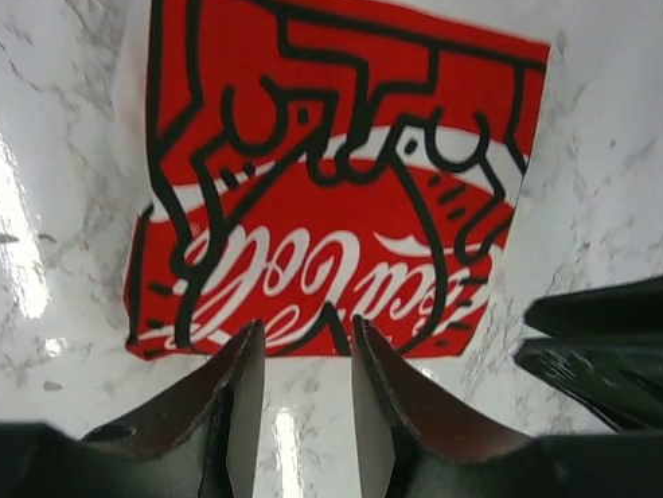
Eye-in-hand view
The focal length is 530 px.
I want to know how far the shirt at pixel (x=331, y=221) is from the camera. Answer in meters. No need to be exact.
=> 0.29 meters
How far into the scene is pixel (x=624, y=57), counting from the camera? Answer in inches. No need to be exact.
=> 15 inches
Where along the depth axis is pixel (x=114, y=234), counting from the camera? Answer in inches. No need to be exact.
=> 11 inches
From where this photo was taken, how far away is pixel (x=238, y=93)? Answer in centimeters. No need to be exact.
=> 25 centimeters
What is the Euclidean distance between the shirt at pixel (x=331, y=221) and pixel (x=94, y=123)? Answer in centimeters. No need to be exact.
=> 13 centimeters
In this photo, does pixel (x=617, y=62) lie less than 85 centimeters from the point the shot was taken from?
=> Yep
